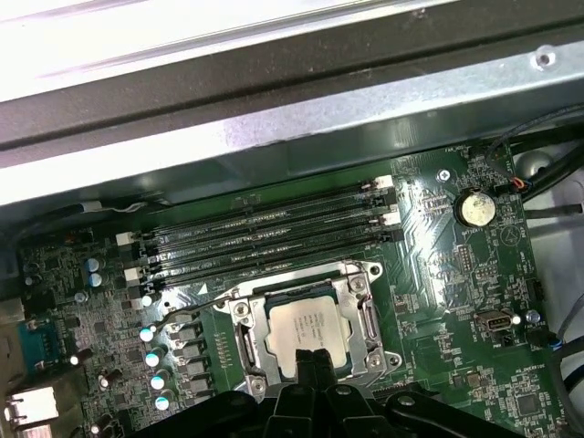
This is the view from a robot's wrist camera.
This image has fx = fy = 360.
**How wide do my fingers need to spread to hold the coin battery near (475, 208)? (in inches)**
It measures about 0.9 inches.

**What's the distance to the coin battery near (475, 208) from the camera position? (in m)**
It's 0.209 meters away.

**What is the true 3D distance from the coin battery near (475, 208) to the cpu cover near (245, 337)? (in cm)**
Estimated: 15.5 centimeters.

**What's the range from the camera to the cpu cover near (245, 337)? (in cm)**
Its depth is about 21.2 centimeters.

